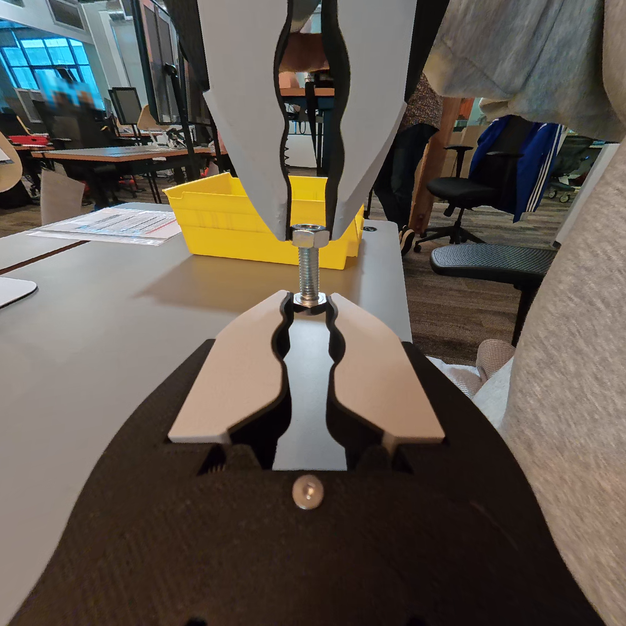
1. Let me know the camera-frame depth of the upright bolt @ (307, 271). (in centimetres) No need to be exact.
about 12 centimetres
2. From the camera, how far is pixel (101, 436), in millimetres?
about 188 millimetres
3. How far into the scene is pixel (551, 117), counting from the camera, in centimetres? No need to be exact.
about 25 centimetres
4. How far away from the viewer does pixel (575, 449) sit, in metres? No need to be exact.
about 0.14 metres
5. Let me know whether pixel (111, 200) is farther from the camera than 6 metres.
no
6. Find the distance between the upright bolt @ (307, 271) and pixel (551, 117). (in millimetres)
about 312 millimetres
